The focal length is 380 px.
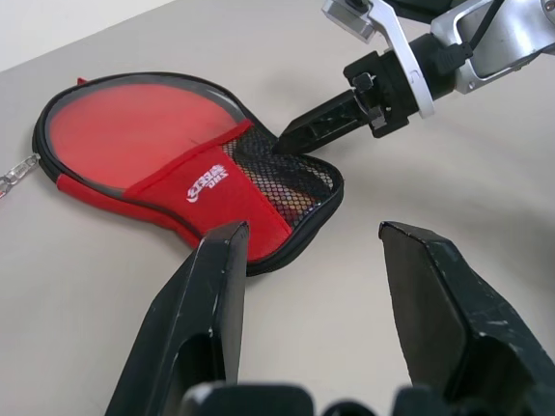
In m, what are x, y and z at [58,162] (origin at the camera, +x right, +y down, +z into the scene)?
(-0.166, -0.034, 0.287)

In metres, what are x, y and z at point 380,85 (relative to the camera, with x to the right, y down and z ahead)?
(0.073, -0.087, 0.265)

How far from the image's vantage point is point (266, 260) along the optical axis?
0.806ft

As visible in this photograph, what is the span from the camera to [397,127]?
0.925 feet

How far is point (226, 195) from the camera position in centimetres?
26.4

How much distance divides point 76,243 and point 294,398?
24.7 centimetres

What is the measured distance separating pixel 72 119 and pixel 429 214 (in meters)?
0.313

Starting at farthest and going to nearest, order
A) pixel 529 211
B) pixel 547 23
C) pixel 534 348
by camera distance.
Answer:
pixel 529 211, pixel 547 23, pixel 534 348

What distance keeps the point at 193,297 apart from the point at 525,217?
0.344m

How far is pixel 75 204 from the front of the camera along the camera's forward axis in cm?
28.2

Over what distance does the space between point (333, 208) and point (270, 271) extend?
69 millimetres

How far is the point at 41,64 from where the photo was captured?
40.6cm

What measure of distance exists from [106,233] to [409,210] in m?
0.235

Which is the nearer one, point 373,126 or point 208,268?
point 208,268

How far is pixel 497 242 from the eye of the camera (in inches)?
11.78

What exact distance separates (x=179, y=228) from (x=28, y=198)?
0.120 meters

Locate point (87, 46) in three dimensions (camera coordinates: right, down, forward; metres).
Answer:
(-0.223, -0.189, 0.441)

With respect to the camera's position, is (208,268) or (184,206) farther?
(184,206)

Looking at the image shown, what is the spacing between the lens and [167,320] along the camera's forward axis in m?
0.063

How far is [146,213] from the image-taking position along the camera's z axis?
0.879 ft

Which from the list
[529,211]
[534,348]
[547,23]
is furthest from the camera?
[529,211]

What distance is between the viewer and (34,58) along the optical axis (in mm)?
412

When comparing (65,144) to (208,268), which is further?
(65,144)
